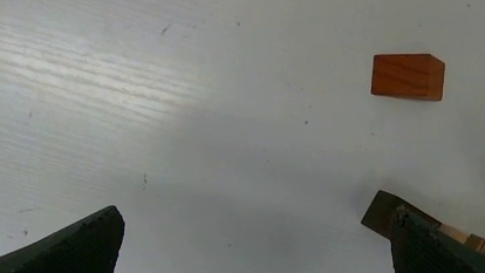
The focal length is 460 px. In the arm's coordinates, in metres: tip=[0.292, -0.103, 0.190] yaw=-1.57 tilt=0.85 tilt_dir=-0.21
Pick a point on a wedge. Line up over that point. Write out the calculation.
Wedge: pixel (408, 76)
Where the gripper would land: (206, 172)
Error right in the picture ≈ 0.141 m
Error up in the picture ≈ 0.068 m
Picture right, in the arm's axes = (cos(yaw), sin(yaw)) = (cos(-1.57), sin(-1.57)) = (0.001, -1.000)
Picture up, in the arm's axes = (-sin(yaw), cos(yaw)) = (1.000, 0.001)
Move = error right × picture right + error up × picture up = 0.141 × (0.001, -1.000) + 0.068 × (1.000, 0.001) = (0.068, -0.141) m
Goal = tip + move = (0.292, -0.103) + (0.068, -0.141) = (0.360, -0.244) m
Length of the move = √(0.068² + (-0.141)²) = 0.157 m
Lined up already (within 0.02 m)? 0.157 ≥ 0.02, so no
